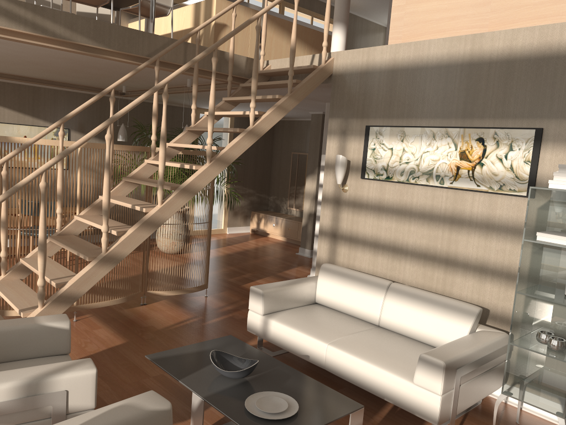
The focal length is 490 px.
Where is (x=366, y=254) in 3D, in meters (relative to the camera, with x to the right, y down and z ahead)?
(0.77, 0.39, 4.55)

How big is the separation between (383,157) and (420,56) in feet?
2.94

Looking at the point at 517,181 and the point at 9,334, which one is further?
the point at 517,181

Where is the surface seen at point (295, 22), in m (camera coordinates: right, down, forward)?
(0.11, -1.71, 4.40)

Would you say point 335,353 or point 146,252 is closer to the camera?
point 335,353

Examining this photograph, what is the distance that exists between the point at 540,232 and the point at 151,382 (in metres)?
2.74

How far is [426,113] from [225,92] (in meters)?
3.06

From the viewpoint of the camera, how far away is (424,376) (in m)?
2.88

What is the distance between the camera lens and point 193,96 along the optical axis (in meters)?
4.86

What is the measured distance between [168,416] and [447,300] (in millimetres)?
2202

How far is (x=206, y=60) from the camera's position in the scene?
16.5ft

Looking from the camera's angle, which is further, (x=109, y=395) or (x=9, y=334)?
(x=109, y=395)

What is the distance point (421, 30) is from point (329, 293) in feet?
7.97

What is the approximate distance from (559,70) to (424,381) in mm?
2260

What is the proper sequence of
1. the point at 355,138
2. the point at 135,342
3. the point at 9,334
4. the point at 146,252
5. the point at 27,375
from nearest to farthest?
the point at 27,375, the point at 9,334, the point at 135,342, the point at 355,138, the point at 146,252

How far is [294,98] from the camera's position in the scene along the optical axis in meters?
4.50

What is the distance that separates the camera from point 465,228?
3.84m

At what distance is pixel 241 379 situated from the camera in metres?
2.98

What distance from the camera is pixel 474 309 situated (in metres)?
3.37

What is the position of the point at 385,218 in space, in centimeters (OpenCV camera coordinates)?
(92, 6, 438)

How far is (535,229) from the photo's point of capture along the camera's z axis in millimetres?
3020

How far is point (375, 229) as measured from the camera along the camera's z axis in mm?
4465

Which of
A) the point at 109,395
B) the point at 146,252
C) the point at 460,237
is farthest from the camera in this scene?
the point at 146,252
